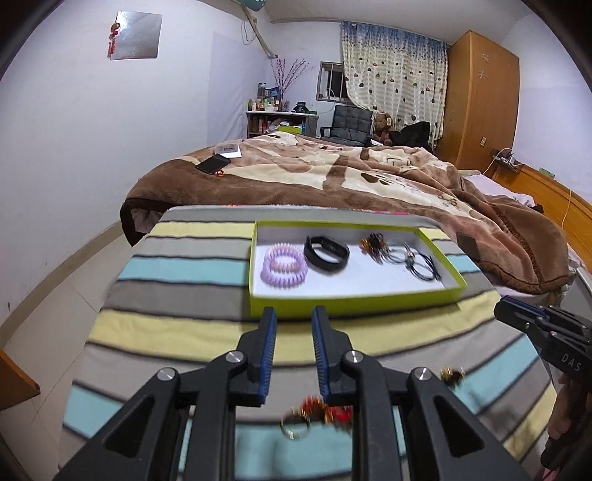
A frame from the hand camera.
From the camera, how far is the striped cloth at (x=177, y=325)? Tell me briefly. 20.3 cm from the camera.
What's the length of the vector from the point at (x=364, y=120) to the striped cloth at (x=177, y=325)? Tell me briefly. Just about 263.4 cm.
Which is the more distant of the point at (x=395, y=89) and the point at (x=461, y=345)? Tell me briefly. The point at (x=395, y=89), I'd say.
Is the point at (x=374, y=119) farther from the camera than the point at (x=337, y=226)? Answer yes or no. Yes
Check whether the point at (x=253, y=356) lies at a greater depth than the point at (x=241, y=284). Answer yes or no. No
Find the depth of the point at (x=364, y=120). Answer in a sentence. The camera is 211.9 cm from the point at (x=364, y=120).
Could you tell me how far apart the point at (x=241, y=284) and the point at (x=395, y=89) really are? Answer in a sentence. They're about 277.3 cm apart.
In the actual world, the point at (x=461, y=345) is how far from the point at (x=253, y=356)? Tell me briefly. Roughly 25.6 cm.
